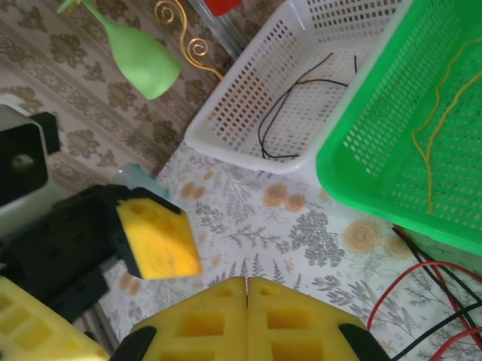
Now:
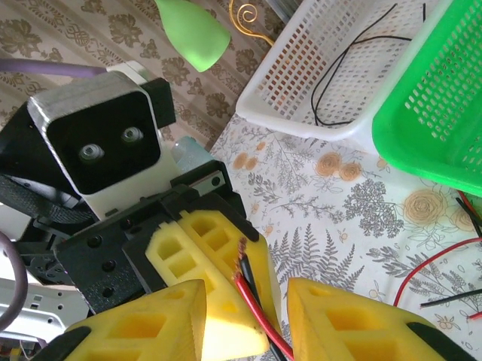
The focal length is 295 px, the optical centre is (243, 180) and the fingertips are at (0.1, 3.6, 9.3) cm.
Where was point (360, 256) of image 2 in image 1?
[306, 286]
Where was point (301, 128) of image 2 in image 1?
[249, 161]
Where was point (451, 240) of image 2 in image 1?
[386, 267]
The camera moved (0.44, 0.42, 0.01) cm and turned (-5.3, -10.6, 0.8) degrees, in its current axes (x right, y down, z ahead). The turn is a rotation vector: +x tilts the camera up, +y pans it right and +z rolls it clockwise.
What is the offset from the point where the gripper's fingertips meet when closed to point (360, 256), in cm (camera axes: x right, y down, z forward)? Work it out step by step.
Match in image 1: (306, 286)
Lens distortion: small
With the camera's turn undone = (306, 286) rotated by (5.3, 10.6, -0.8) degrees = (365, 260)
Parallax in x = 365 - 360 = 5 px, too small to triangulate
Estimated depth ~ 32.4 cm
Right of the camera ~ 13.0 cm
Down from the camera ~ 8.5 cm
Offset = (right, down, depth) - fingertips = (13.0, 8.5, 32.4) - (0.1, 3.6, 9.3) = (12.9, 4.9, 23.1) cm
Would closing now pinch that exact spot? no
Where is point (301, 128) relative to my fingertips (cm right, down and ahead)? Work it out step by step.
Match in image 1: (249, 161)
Lens distortion: small
With the camera's turn undone = (249, 161) rotated by (5.3, 10.6, -0.8) degrees = (304, 132)
Parallax in y = 132 - 128 = 4 px, too small to triangulate
Estimated depth ~ 33.0 cm
Right of the camera = (x - centre x) * depth / focal length = (301 - 243) * 33.0 / 295 = 6.5 cm
Down from the camera = (y - centre y) * depth / focal length = (128 - 180) * 33.0 / 295 = -5.8 cm
Offset = (right, down, depth) - fingertips = (6.5, -5.8, 33.0) - (0.1, 3.6, 9.3) = (6.4, -9.4, 23.7) cm
Would closing now pinch that exact spot? no
